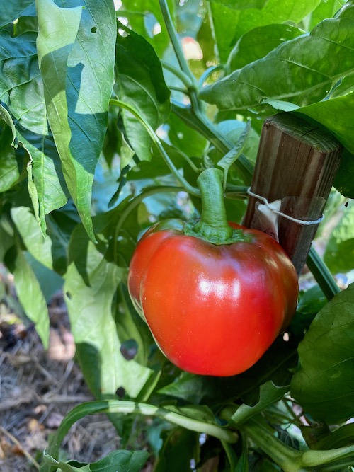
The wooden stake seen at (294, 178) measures 4cm across.
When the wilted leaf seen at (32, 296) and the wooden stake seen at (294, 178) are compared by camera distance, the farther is the wilted leaf.
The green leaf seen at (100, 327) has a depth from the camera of 42cm.
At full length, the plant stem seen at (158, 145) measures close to 6cm.
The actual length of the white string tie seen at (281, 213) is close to 4cm.
